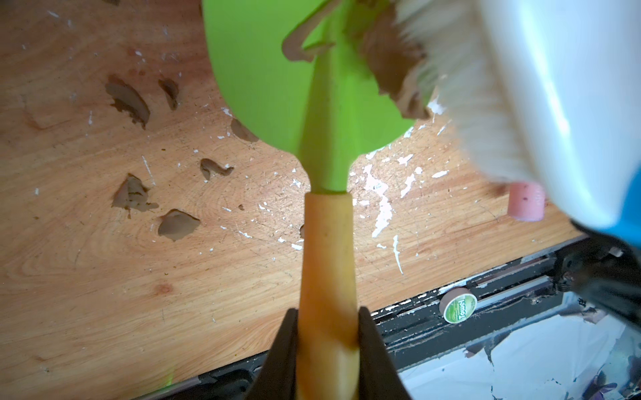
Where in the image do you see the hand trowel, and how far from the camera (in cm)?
(269,87), 7.2 cm

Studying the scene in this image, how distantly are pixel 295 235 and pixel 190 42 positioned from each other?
153mm

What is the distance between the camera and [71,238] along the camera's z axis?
0.172m

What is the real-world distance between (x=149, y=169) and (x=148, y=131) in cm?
2.6

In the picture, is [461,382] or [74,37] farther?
[461,382]

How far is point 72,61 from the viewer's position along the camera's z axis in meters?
0.135

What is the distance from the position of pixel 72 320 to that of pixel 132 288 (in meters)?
0.059

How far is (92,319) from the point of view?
0.661ft

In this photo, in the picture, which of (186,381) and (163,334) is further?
(186,381)

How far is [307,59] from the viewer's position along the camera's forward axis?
6.9 cm

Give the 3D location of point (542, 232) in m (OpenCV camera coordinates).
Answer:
(0.261, 0.043, 0.267)

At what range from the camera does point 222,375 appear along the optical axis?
259 mm

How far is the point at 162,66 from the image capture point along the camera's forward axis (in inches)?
5.68

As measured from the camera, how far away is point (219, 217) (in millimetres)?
188

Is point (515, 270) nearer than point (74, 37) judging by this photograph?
No

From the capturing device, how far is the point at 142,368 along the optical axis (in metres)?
0.232

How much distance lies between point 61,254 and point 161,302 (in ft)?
0.265

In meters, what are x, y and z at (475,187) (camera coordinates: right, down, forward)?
(0.152, -0.006, 0.225)
